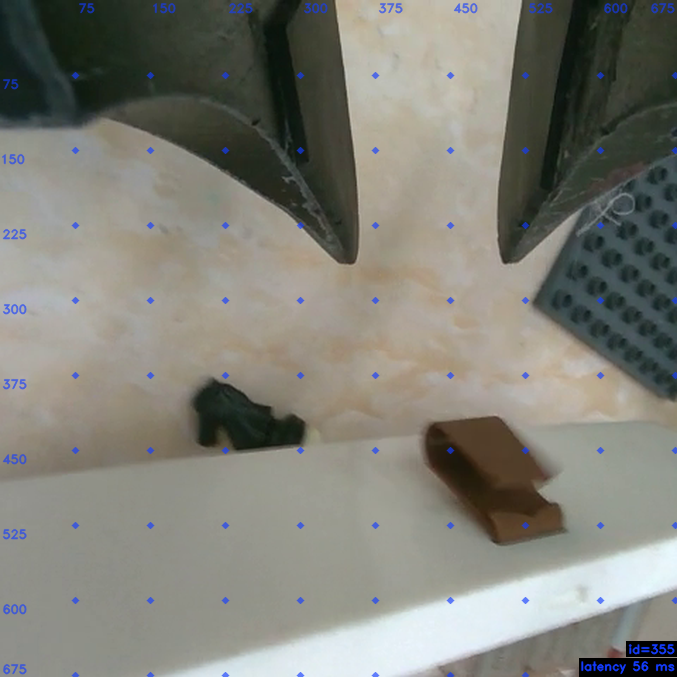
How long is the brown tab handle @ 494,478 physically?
37mm or so.

